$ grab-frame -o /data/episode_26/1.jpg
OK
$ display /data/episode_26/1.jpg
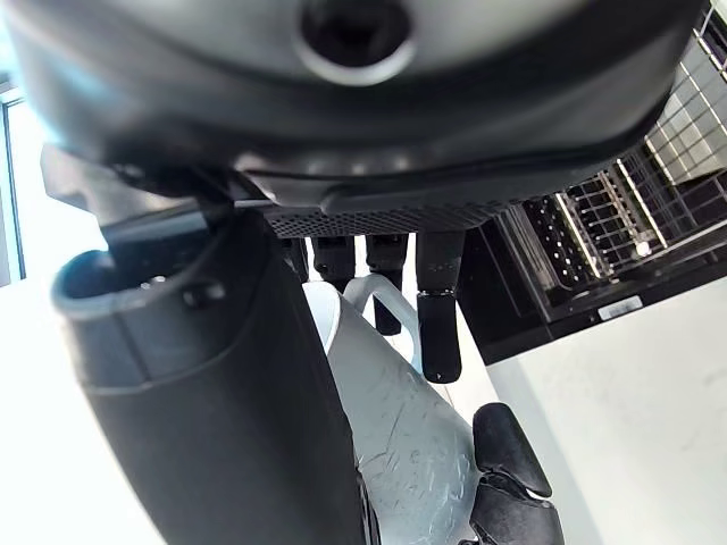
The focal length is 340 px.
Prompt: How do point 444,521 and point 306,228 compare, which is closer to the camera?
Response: point 306,228

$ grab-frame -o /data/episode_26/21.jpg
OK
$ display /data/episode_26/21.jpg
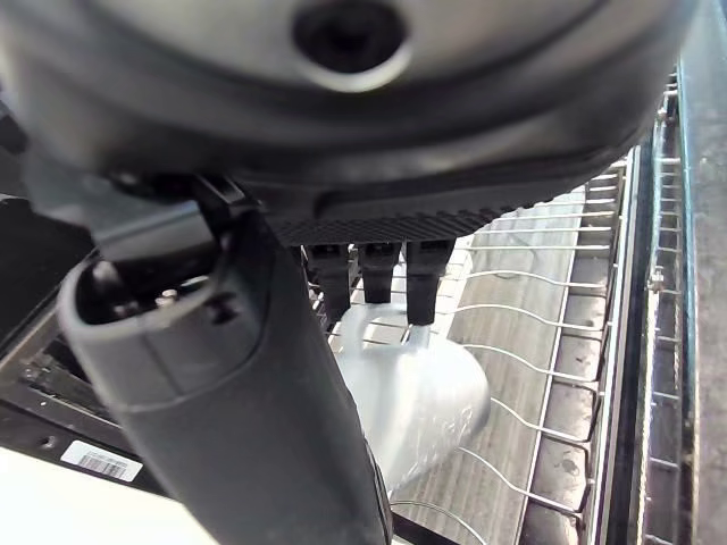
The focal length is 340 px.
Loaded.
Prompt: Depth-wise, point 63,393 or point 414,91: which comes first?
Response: point 414,91

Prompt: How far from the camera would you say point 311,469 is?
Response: about 6.9 centimetres

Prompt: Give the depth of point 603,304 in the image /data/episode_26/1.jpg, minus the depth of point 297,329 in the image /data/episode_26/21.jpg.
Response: 37.0 centimetres

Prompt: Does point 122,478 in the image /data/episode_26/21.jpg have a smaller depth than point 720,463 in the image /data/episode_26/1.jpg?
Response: yes

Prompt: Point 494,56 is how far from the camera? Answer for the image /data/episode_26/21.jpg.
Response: about 4.0 centimetres

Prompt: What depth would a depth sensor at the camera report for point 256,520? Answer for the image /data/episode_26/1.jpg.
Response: about 5.9 centimetres

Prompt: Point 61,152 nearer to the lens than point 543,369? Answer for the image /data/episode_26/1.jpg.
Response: yes

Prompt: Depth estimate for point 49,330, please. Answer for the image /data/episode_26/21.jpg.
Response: about 24.6 centimetres

